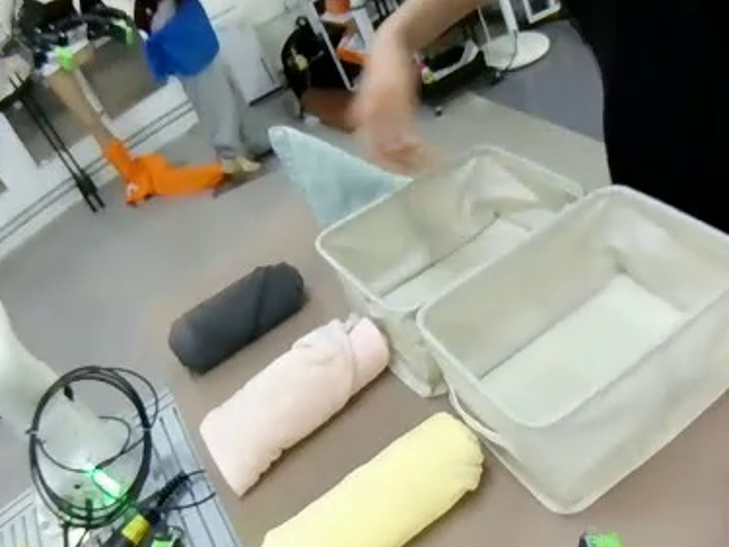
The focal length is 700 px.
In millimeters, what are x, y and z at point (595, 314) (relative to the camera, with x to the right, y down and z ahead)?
(268, 44, 787)

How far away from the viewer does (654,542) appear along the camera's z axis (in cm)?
56.0

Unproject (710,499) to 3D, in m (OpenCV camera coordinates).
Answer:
(0.315, 0.200, 0.565)

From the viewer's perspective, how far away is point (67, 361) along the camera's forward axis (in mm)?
2973

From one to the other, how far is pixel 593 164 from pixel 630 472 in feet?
7.031

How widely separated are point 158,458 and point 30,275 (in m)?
3.254

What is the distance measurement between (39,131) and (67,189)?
0.439m

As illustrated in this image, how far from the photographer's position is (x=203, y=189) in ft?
12.298

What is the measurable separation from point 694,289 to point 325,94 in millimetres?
3349

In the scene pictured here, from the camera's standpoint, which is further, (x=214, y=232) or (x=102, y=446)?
(x=214, y=232)

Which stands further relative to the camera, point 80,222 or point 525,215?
point 80,222

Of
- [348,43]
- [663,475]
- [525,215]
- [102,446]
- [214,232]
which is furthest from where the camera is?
[348,43]

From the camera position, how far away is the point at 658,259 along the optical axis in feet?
2.412

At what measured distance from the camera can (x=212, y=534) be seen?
3.119ft

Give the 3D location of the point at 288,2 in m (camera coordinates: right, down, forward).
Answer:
(-0.505, -1.786, 4.419)

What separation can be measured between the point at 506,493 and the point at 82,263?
3476 millimetres

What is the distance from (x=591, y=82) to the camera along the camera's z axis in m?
3.071

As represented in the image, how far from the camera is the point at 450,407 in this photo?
77.2cm

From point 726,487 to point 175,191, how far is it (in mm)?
3624

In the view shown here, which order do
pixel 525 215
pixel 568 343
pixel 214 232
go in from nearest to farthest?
pixel 568 343
pixel 525 215
pixel 214 232

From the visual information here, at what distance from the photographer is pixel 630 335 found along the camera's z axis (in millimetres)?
743

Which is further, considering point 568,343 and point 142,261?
point 142,261

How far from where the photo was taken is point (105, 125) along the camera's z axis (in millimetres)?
3786
